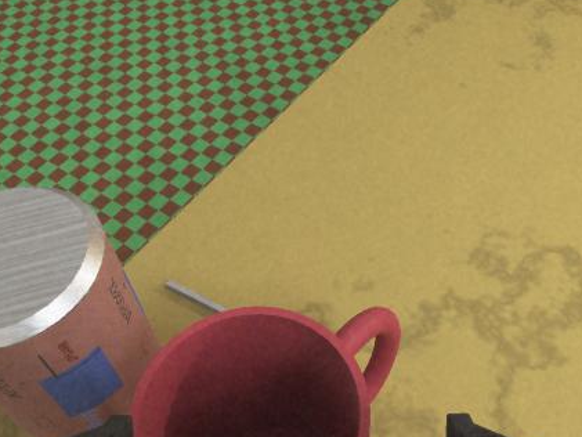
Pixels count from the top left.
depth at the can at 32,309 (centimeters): 20.9
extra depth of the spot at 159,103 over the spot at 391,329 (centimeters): 111.3
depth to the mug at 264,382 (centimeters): 26.1
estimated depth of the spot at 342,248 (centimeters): 36.3
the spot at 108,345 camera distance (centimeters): 23.8
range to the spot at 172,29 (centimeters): 150.6
